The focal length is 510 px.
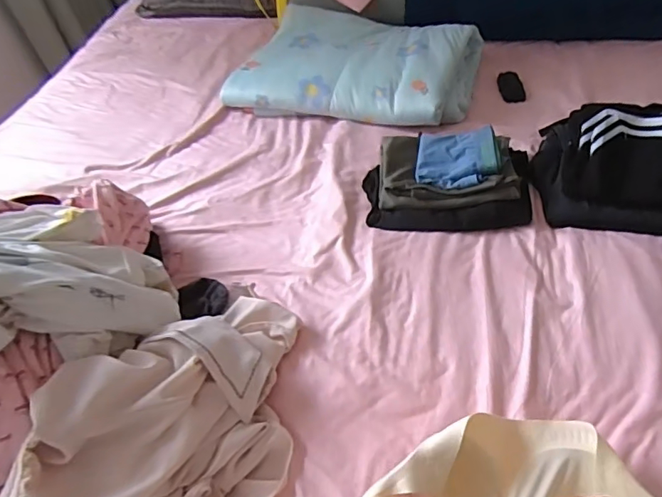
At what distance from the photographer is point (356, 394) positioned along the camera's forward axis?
0.642 m

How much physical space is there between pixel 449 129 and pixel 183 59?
2.565 ft

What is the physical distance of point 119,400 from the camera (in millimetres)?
576

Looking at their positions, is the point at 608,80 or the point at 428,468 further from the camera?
the point at 608,80

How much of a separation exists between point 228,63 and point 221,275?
774 mm

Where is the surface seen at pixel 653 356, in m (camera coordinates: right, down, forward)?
(0.417, 0.140, 0.599)

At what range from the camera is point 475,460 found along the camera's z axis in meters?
0.534

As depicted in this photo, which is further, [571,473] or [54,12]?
[54,12]

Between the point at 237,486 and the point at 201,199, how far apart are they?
0.527m

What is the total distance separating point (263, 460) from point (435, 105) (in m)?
0.708

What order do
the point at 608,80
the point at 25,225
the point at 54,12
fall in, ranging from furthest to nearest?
the point at 54,12, the point at 608,80, the point at 25,225

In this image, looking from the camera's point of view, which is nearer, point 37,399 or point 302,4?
point 37,399

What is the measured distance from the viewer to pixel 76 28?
6.477 ft

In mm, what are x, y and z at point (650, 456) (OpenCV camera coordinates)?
(366, 239, 532)

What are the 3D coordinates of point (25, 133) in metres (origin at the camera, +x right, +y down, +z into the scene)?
(-0.647, -0.250, 1.225)

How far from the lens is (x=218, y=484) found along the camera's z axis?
581mm

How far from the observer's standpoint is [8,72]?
1.884 m

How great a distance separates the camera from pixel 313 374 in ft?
2.203

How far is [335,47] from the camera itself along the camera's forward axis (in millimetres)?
1143

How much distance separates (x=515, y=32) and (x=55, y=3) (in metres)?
1.540

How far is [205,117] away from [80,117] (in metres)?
0.286

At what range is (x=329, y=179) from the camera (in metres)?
0.933

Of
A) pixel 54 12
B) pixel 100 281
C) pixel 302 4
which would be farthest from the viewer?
pixel 54 12
